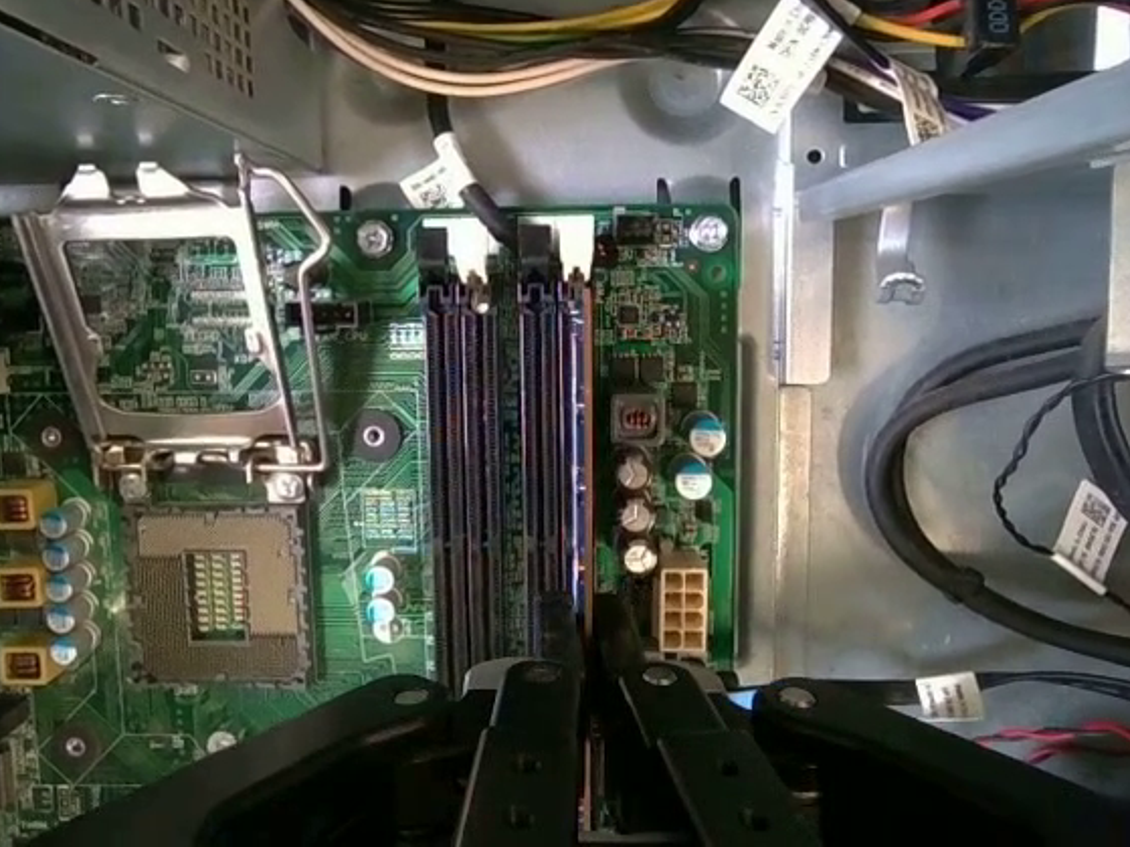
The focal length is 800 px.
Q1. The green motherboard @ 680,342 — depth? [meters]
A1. 0.175 meters

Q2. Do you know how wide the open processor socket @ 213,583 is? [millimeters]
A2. 39 millimeters

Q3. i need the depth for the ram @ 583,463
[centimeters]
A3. 15.9 centimeters

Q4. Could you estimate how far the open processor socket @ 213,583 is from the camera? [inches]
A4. 7.2 inches

